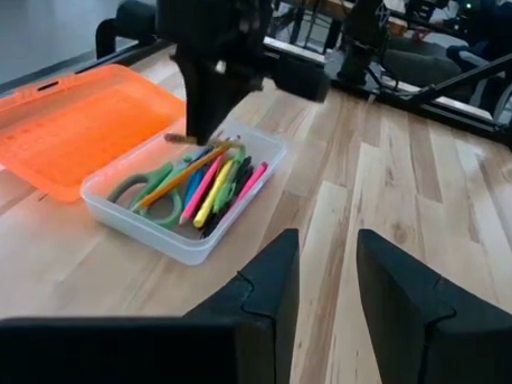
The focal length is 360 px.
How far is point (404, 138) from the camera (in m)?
0.660
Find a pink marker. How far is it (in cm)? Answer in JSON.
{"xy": [261, 169], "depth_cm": 44.9}
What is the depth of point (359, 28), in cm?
67.9
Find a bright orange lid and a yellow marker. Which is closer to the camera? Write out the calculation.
Bright orange lid: pixel (55, 130), depth ≈ 40.1 cm
Yellow marker: pixel (206, 206), depth ≈ 36.4 cm
Compare the depths: 36.4 < 40.1
Closer to the camera: yellow marker
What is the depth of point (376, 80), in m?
0.774
